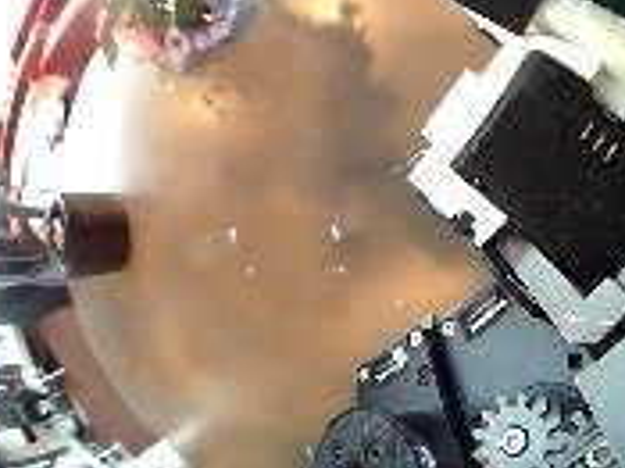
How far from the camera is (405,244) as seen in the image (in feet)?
0.668

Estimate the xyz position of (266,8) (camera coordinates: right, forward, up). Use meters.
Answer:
(-0.057, 0.219, 0.231)

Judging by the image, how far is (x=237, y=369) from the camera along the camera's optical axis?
296 millimetres

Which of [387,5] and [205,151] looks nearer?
[387,5]

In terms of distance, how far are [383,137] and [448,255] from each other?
10.4 centimetres

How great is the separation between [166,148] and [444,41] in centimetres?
32.0

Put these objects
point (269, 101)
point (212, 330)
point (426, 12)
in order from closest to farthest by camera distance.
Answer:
point (426, 12)
point (269, 101)
point (212, 330)

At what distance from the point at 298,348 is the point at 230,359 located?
92mm

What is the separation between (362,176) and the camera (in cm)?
20.8

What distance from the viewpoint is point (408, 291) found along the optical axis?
209 mm

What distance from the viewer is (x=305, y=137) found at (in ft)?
0.729

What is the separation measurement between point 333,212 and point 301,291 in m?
0.077

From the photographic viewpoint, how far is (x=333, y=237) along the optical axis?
226mm

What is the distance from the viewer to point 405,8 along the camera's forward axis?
0.545 ft

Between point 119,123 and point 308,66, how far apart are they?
0.318 m

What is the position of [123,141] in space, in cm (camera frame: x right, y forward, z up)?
(-28.0, 33.5, 11.5)

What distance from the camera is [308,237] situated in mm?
235

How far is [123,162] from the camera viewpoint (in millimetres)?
338

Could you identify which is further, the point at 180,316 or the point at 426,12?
the point at 180,316

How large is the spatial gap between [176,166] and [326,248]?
0.650ft

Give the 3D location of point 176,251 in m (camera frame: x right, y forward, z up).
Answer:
(-0.156, 0.306, -0.027)

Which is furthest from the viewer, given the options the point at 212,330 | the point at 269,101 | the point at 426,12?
the point at 212,330

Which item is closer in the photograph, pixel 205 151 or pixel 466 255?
pixel 466 255
